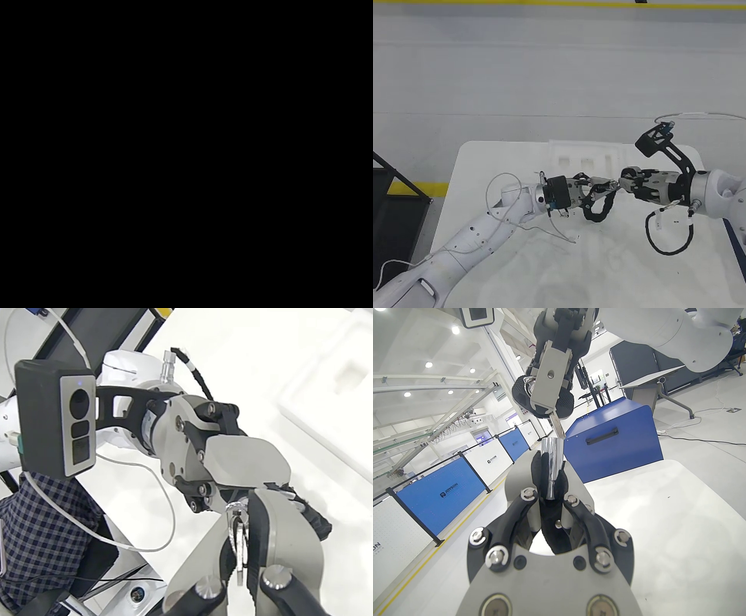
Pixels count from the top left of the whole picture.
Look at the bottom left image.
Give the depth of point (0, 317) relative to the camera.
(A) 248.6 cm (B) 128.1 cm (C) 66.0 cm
(A) 248.6 cm
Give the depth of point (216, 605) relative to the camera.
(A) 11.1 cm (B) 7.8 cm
(B) 7.8 cm
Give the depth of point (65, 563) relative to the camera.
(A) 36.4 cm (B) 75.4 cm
(B) 75.4 cm
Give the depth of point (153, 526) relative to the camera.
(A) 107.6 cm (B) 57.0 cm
(B) 57.0 cm
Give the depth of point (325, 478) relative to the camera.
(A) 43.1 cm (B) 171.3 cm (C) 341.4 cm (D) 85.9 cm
(A) 43.1 cm
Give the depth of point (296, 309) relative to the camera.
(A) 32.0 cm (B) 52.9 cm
(B) 52.9 cm
